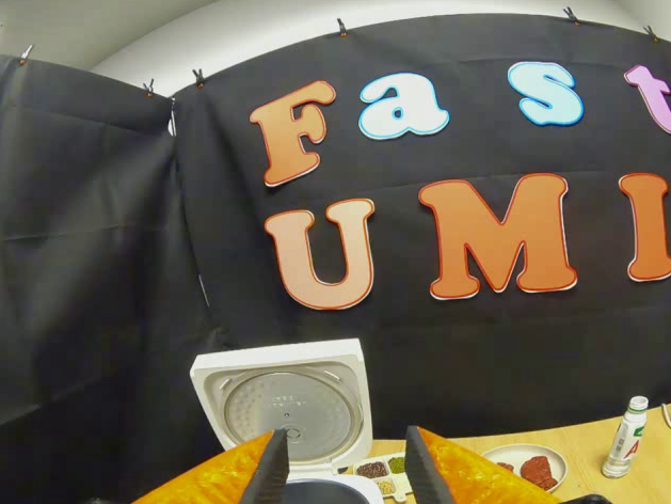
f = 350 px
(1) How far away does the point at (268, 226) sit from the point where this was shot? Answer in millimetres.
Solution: Around 1020 mm
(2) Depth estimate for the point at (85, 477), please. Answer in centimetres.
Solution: Around 45.3 cm
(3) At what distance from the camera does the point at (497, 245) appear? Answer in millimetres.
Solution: Around 752 mm
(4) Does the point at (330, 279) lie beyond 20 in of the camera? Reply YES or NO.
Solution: YES
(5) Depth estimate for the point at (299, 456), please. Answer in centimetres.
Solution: Around 43.2 cm
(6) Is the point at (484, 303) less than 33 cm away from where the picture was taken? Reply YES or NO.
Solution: NO
